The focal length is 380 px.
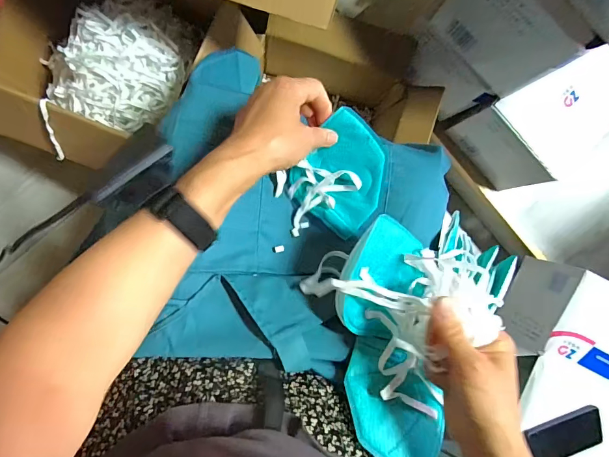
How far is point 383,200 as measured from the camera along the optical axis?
1.450 ft

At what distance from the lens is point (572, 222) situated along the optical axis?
882 mm

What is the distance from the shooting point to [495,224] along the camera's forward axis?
2.975ft

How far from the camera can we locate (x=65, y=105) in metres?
0.658

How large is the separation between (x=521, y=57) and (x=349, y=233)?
42.7 centimetres

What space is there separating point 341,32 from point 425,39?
160mm

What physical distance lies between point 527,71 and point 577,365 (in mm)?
515

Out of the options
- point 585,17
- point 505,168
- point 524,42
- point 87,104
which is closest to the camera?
point 585,17

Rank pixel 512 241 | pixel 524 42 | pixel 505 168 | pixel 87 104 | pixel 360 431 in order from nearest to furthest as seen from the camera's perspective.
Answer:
pixel 360 431
pixel 524 42
pixel 87 104
pixel 505 168
pixel 512 241

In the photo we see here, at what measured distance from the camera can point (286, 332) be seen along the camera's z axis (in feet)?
1.279

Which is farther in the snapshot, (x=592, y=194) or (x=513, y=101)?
(x=513, y=101)

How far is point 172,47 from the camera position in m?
0.647

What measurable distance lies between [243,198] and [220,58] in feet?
0.706

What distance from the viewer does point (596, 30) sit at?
0.506 m

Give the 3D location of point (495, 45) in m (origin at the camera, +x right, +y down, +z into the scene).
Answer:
(0.304, -0.292, 0.614)

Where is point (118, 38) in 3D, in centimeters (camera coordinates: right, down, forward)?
(-29.5, -30.2, 60.6)

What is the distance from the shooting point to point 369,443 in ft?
1.184

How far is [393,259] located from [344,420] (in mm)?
166

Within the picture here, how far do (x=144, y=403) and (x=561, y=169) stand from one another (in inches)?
38.14

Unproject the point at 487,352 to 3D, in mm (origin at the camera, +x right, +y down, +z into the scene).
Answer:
(151, 102, 318)

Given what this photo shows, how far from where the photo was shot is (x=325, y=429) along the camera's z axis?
35.7 cm

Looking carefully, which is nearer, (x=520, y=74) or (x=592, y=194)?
(x=520, y=74)

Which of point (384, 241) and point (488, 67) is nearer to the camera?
point (384, 241)
